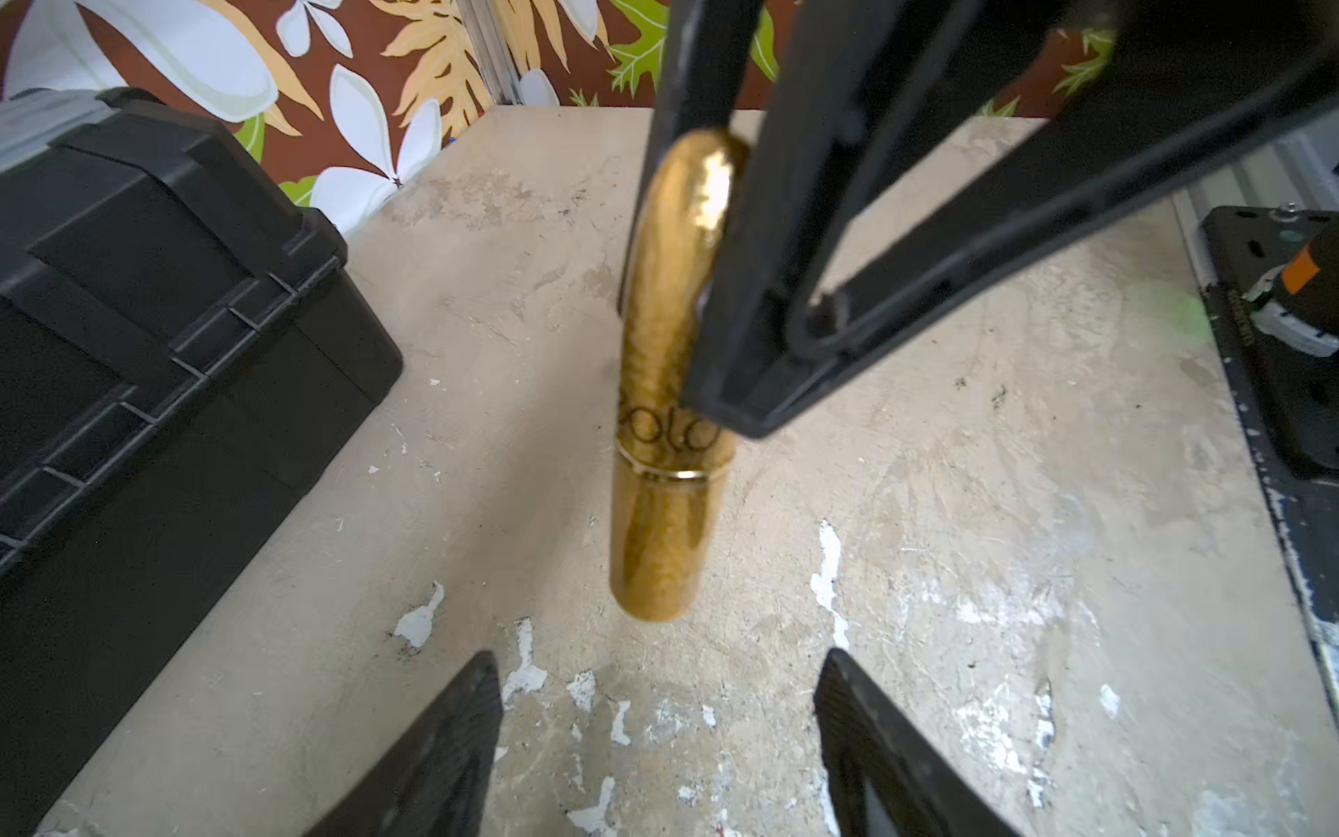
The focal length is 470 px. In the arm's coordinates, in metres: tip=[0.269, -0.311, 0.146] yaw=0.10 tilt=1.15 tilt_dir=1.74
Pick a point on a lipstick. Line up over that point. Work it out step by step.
Lipstick: pixel (664, 523)
Going straight down, the gripper lands at: (717, 748)
Offset right in the picture ~ 0.005 m (measured in the arm's xy plane; from this camera angle, the point appears left of the landing spot)
Offset up in the picture ~ 0.014 m
Picture right, in the arm's axes = (cos(yaw), sin(yaw)) = (cos(0.10), sin(0.10)) = (0.995, 0.100)
Picture up, in the arm's axes = (-sin(yaw), cos(yaw)) = (-0.100, 0.995)
Move = offset right * picture right + offset up * picture up = 0.005 * (0.995, 0.100) + 0.014 * (-0.100, 0.995) = (0.004, 0.014) m
Target = tip + move = (0.269, -0.311) + (0.004, 0.014) = (0.273, -0.297) m
Length of the move = sqrt(0.004**2 + 0.014**2) = 0.015 m
Lined up before the move (within 0.02 m)? 0.015 < 0.02, so yes
